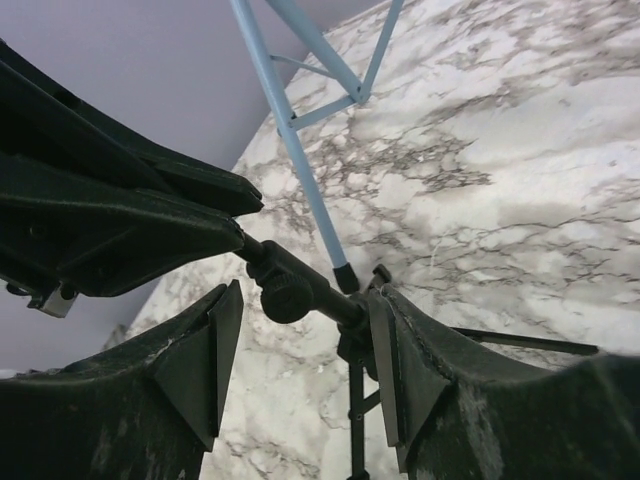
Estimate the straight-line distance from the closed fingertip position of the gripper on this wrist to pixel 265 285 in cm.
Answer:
2.3

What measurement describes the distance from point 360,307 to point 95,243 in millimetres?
128

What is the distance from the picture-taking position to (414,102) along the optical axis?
44.6 centimetres

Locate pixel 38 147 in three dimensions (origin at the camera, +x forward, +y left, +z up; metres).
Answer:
(0.128, 0.094, 0.032)

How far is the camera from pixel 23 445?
0.049m

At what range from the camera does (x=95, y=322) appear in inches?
28.40

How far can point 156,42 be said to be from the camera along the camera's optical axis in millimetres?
684

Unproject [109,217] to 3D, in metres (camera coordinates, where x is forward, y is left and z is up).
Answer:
(0.137, 0.075, 0.009)

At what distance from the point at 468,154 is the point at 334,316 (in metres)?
0.225

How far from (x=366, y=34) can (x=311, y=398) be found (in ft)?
1.896

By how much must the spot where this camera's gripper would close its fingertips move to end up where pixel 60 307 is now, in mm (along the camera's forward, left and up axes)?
(18, 107, -8)

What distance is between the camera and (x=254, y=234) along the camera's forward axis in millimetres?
552

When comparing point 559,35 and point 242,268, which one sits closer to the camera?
point 559,35

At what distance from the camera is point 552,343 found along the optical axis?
22.3cm

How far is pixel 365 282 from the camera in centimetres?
35.3

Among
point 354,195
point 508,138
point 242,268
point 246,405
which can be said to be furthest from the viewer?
point 242,268

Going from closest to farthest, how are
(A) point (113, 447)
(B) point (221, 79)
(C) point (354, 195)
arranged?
(A) point (113, 447), (C) point (354, 195), (B) point (221, 79)

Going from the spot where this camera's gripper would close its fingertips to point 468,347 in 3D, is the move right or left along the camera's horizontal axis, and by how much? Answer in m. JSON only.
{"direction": "right", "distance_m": 0.038}

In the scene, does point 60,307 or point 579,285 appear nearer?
point 60,307

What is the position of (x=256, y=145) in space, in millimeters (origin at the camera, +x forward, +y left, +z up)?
(733, 125, 182)

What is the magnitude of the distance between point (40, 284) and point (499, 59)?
41.7 centimetres

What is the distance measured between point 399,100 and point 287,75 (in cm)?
43.5

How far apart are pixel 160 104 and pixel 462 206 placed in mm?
603

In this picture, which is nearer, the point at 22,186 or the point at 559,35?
the point at 22,186

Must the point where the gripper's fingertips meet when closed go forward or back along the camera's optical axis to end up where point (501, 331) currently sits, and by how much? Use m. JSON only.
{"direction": "forward", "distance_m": 0.099}

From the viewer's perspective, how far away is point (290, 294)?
6.25 inches

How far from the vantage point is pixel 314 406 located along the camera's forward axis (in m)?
0.321
